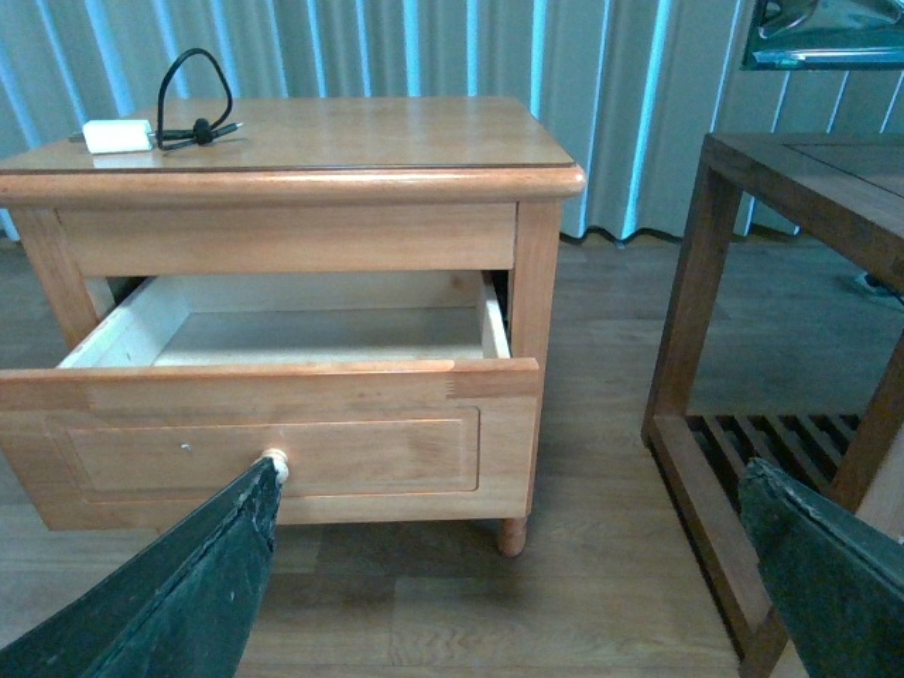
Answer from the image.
Prompt: The drawer at (382, 377), left or right of the fingertips, and how much in mm? Roughly is fine. Reply in plain English.
Response: It's 55 millimeters left.

Prompt: Tell me the distance from the viewpoint to the drawer at (382, 377). (in mm) Roughly is fine. Reply in plain English.
Response: Looks like 368 millimeters.

